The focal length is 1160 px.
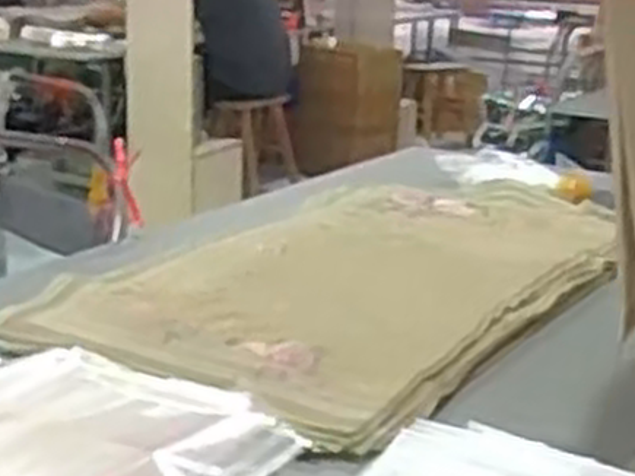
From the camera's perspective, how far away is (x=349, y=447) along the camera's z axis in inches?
47.05

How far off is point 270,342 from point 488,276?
1.332ft

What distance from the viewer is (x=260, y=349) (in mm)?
1399

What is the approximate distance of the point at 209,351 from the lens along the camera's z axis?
54.42 inches

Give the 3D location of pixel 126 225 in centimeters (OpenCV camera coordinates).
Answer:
(-33.3, -2.2, 202.2)

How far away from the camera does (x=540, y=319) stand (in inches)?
60.78

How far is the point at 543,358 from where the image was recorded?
1.417 m

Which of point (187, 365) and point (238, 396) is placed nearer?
point (238, 396)

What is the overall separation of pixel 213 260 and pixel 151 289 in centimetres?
16.9

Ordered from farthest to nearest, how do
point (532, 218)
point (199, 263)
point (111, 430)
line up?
point (532, 218) → point (199, 263) → point (111, 430)

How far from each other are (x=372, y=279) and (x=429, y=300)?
0.107 meters

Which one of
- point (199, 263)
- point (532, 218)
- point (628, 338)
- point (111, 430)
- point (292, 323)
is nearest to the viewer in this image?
point (111, 430)

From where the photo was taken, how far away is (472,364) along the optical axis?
138.9 centimetres

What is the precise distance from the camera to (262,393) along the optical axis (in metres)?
1.264

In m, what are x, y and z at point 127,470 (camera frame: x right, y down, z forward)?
(-0.177, 0.217, 1.090)

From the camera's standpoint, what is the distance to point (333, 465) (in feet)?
3.864

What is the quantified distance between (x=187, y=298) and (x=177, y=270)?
142mm

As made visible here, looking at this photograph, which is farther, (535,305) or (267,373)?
(535,305)

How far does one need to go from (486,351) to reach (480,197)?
2.497 ft

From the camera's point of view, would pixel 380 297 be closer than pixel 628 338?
No

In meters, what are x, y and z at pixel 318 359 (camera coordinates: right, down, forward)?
(0.002, 0.144, 1.378)

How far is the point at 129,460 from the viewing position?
1.109 meters

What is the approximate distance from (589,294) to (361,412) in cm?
53.6
